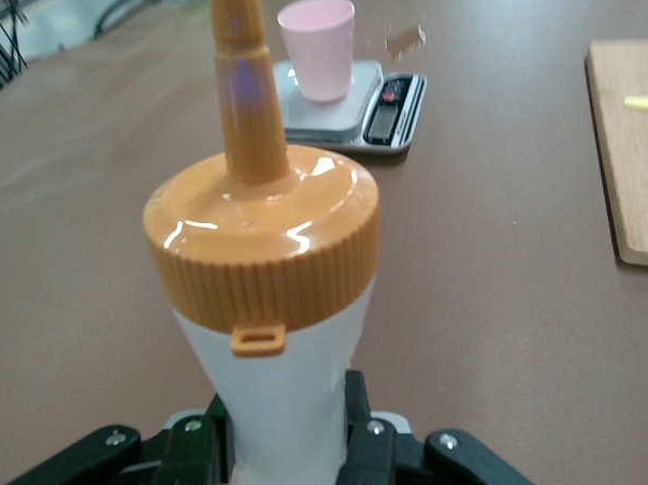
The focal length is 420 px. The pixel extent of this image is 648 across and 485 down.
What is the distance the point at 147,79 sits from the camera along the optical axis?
2.129ft

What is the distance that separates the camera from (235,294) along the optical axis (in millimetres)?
77

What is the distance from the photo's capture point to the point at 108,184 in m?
0.48

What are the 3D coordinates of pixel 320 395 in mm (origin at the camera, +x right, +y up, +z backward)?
(-1, -38, -104)

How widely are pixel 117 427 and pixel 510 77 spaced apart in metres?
0.54

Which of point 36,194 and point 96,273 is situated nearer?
point 96,273

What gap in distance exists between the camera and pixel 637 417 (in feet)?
0.80

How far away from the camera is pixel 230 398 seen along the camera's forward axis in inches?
4.10

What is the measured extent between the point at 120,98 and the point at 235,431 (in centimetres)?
63.5

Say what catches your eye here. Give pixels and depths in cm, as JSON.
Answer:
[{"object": "squeeze bottle", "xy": [274, 402], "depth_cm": 10.0}, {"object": "ribbed orange nozzle cap", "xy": [260, 241], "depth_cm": 7.5}]

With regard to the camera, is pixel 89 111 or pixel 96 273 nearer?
pixel 96 273

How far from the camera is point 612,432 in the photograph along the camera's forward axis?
0.24 metres

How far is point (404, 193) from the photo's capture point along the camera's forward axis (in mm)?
397

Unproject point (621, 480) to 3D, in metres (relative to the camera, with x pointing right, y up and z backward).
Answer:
(0.163, -0.131, -0.226)

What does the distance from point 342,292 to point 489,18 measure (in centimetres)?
67.5

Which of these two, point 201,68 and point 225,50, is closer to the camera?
point 225,50

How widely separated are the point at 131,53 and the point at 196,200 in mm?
787

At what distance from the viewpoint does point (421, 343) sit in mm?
296
